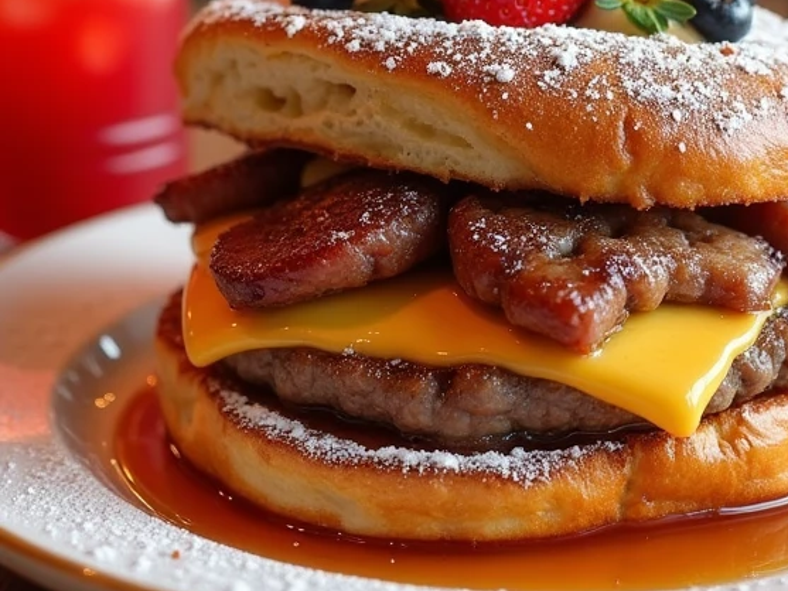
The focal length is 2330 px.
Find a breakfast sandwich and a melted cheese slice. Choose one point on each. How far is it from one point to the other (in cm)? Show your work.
Breakfast sandwich: pixel (522, 224), depth: about 38.6 cm
Melted cheese slice: pixel (474, 331), depth: about 38.5 cm
Offset across the image: about 2.0 cm
Depth offset = 38.6 - 38.5 = 0.1 cm
Total distance = sqrt(offset across the image^2 + depth offset^2) = sqrt(2.0^2 + 0.1^2) = 2.0 cm
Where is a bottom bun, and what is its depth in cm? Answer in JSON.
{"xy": [493, 475], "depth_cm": 37.9}
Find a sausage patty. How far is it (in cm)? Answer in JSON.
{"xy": [536, 399], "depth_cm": 38.4}
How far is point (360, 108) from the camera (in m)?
0.40
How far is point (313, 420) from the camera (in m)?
0.40
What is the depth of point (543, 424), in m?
0.39
